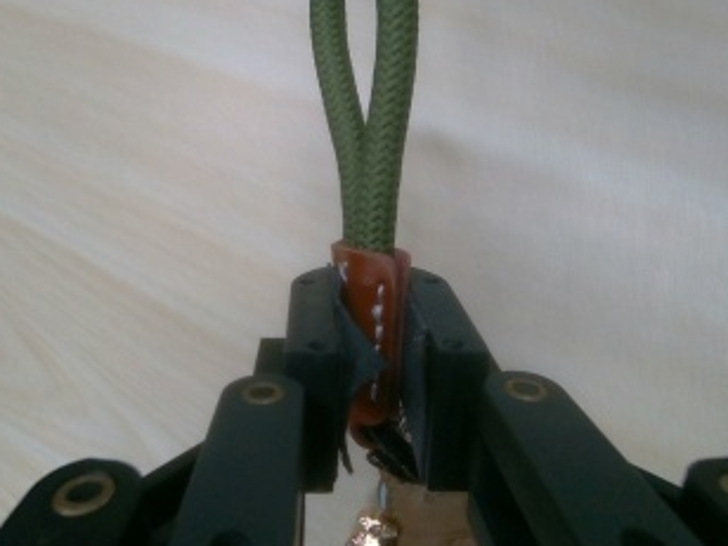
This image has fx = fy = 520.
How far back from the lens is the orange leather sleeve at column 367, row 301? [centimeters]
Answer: 9.1 cm
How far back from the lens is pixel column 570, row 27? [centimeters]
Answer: 17.4 cm
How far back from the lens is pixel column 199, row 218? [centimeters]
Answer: 19.2 cm
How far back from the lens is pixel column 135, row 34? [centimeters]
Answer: 21.4 cm
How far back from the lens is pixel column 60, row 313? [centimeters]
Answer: 20.0 cm
